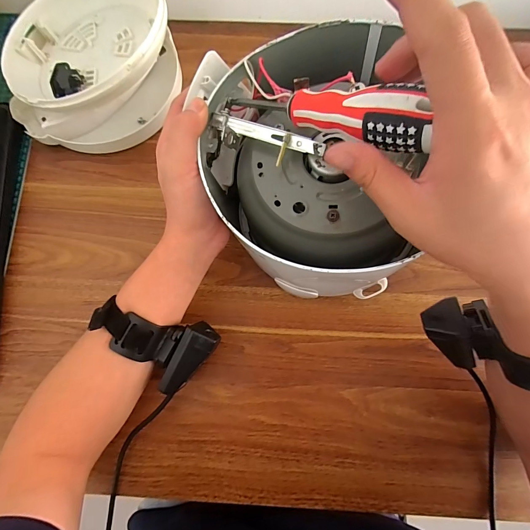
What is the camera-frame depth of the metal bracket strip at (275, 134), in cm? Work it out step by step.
Edge pixels: (211, 118), (324, 152)
True span across the line of sight: about 9.6 cm
Span in the image = sqrt((324 - 211)^2 + (152 - 118)^2) = 118 px
Focal length: about 310 px
Depth = focal length * true span / span in the image = 310 * 9.6 / 118 = 25.2 cm
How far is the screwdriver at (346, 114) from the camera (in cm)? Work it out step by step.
Edge pixels: (227, 102), (432, 112)
True span across the line of sight: about 14.1 cm
Span in the image = sqrt((432 - 227)^2 + (112 - 102)^2) = 205 px
Depth = focal length * true span / span in the image = 310 * 14.1 / 205 = 21.3 cm
